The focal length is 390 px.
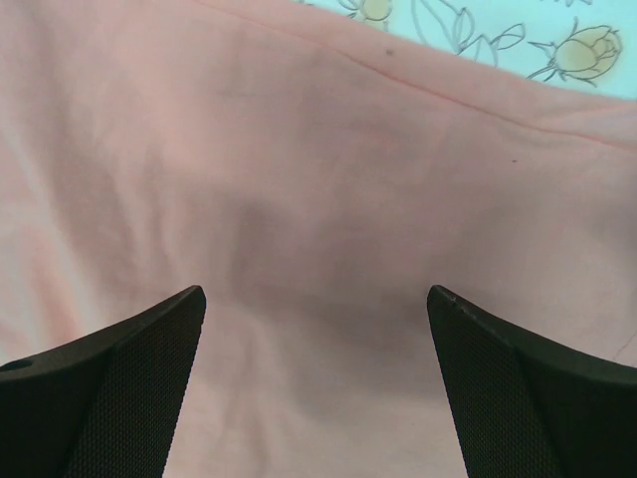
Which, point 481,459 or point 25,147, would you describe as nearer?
point 481,459

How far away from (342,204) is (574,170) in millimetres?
83

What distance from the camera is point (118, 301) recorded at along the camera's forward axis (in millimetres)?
188

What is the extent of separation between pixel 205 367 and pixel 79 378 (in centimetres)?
12.1

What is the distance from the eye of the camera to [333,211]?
156mm

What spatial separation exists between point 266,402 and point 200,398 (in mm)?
34

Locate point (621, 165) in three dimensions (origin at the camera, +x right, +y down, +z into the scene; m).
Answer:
(0.103, -0.026, 0.132)

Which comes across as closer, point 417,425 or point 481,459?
point 481,459

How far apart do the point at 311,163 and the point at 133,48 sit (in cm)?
8.7

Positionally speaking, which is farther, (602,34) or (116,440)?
(602,34)

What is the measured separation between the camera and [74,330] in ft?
0.651

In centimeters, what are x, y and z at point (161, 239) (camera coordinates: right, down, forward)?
(-7.1, -0.2, 17.5)

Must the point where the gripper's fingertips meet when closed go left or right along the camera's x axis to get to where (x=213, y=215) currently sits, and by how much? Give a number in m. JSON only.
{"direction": "left", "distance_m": 0.044}

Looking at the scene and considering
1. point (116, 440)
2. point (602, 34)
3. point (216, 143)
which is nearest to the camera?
point (116, 440)

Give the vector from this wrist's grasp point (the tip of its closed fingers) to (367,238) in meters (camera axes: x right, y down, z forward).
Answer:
(0.021, -0.021, 0.007)

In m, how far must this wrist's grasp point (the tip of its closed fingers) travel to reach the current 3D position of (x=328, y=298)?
0.018

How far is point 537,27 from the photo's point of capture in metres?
0.128

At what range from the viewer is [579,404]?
0.202ft

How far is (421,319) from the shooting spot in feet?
0.522

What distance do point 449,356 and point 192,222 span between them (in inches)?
4.57

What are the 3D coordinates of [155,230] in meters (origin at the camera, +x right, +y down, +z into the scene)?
(-0.073, -0.006, 0.175)

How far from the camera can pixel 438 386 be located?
0.165 m

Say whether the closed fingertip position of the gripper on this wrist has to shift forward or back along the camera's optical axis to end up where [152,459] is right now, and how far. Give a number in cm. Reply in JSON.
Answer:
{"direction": "back", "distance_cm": 4.6}

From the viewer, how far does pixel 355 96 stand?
14.4 cm

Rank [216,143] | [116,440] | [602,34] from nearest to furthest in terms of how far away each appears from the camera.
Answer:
[116,440] < [602,34] < [216,143]

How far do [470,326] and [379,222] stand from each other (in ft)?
0.195

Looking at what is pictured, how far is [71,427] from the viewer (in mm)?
70
